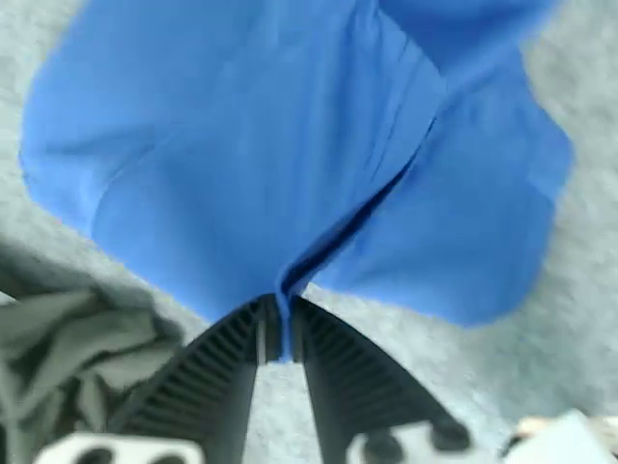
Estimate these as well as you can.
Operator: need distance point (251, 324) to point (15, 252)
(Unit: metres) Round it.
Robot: about 0.17 m
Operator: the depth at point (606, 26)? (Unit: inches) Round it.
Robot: about 7 in
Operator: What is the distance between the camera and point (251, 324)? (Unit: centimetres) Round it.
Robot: about 12 cm
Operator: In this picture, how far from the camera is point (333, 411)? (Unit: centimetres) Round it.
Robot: about 9 cm
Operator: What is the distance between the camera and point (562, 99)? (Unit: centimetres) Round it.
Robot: about 18 cm
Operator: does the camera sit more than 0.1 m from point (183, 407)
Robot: no
